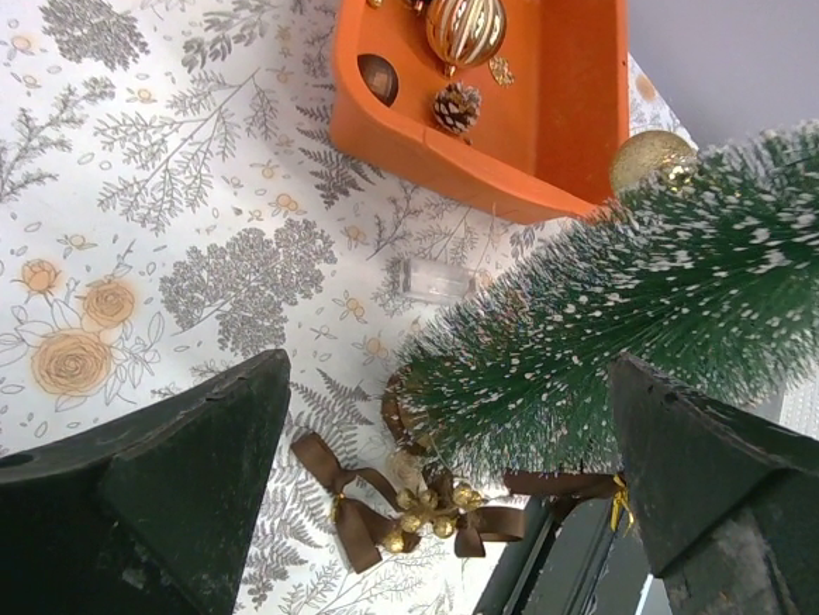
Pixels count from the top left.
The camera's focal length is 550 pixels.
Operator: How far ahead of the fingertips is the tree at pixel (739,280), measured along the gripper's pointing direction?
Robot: 1.1cm
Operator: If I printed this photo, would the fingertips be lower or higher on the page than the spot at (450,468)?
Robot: higher
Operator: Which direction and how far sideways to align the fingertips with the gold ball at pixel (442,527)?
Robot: left: 0.5cm
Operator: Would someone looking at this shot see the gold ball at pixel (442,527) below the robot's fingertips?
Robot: yes
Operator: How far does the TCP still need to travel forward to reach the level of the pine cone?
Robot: 36.5cm
